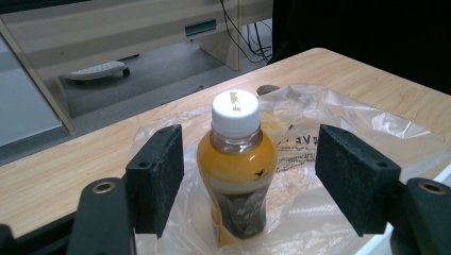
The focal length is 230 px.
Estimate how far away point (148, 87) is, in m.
1.621
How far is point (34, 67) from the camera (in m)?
1.066
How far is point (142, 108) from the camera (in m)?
1.443
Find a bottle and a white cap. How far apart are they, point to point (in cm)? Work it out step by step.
Bottle: pixel (237, 155), depth ~ 14.7 cm
White cap: pixel (235, 111), depth ~ 13.5 cm
Offset in the image plane ~ 2.8 cm
Depth offset = 14.7 - 13.5 = 1.2 cm
Straight-line distance = sqrt(offset in the image plane**2 + depth offset**2) = sqrt(2.8**2 + 1.2**2) = 3.0 cm
